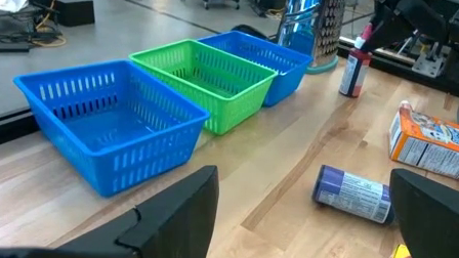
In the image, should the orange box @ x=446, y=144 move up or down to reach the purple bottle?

down

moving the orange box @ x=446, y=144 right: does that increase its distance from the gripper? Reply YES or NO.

YES

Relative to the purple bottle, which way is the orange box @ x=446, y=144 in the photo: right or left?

right

